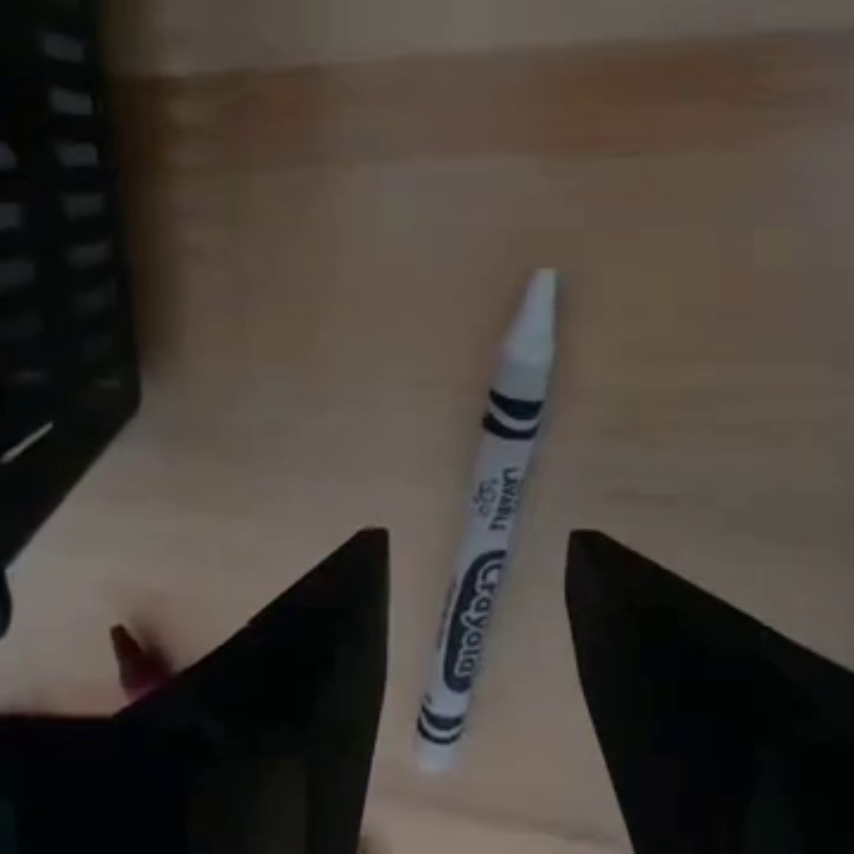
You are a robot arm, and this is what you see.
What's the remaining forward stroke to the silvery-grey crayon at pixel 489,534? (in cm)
Roughly 1.5 centimeters.
